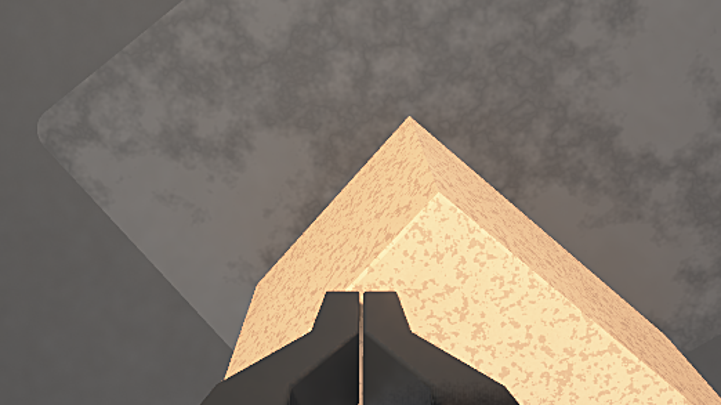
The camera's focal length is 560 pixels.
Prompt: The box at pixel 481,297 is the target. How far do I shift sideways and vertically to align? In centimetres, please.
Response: right 2.9, up 0.5

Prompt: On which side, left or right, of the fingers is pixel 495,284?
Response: right

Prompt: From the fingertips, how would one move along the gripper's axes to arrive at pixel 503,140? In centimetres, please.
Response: right 5.3, up 2.7, forward 8.9

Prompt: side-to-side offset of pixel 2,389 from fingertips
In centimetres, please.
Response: left 15.5

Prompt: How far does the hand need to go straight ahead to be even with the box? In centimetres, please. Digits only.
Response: 0.7

